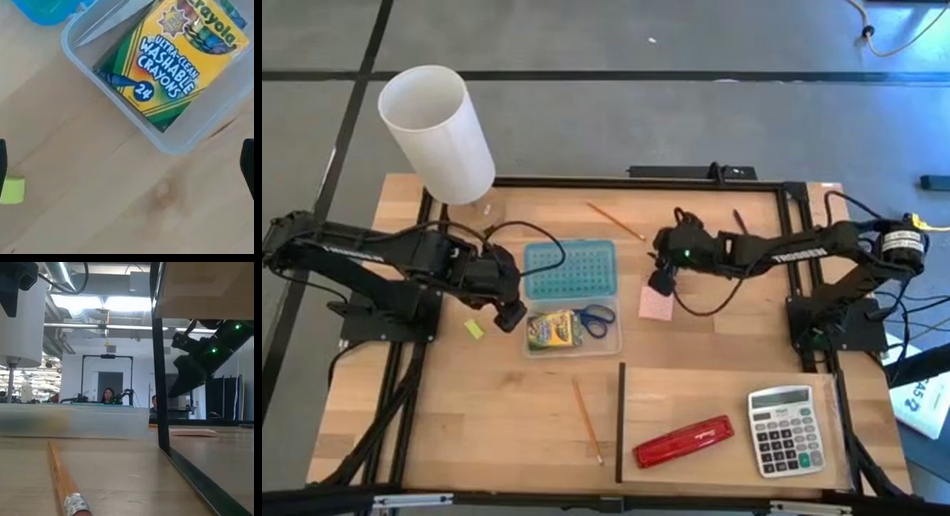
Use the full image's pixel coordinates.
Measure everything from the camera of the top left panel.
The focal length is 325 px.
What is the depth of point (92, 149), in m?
0.281
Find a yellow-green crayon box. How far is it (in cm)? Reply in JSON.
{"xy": [179, 43], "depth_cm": 24.0}
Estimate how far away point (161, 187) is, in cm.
29.4
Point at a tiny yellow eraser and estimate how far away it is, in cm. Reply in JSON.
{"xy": [12, 191], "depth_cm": 27.2}
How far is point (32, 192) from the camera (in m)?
0.278
